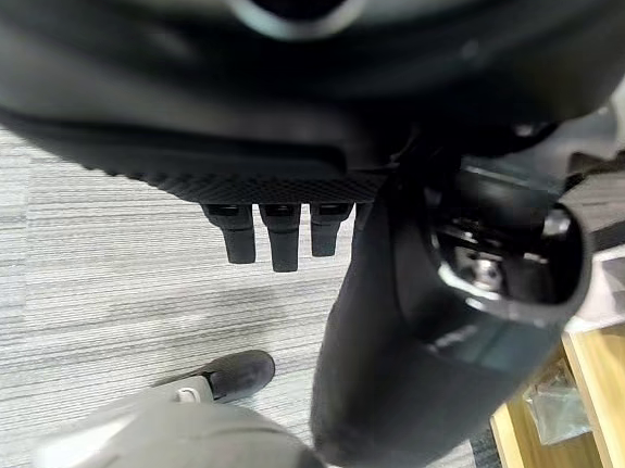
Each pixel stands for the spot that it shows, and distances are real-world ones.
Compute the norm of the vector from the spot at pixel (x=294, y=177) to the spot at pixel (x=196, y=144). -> 0.8 in
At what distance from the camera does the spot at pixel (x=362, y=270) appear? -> About 2.7 in from the camera.
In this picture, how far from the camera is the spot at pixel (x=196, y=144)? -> Around 2.5 in.
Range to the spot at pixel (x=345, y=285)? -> About 3.1 in from the camera.
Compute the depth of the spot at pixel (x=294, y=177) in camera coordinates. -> 2.9 in, roughly.
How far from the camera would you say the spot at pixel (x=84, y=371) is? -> Approximately 20.3 in.
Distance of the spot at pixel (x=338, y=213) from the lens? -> Looks like 4.9 in.
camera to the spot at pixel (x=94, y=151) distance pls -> The camera is 2.5 in from the spot at pixel (x=94, y=151).
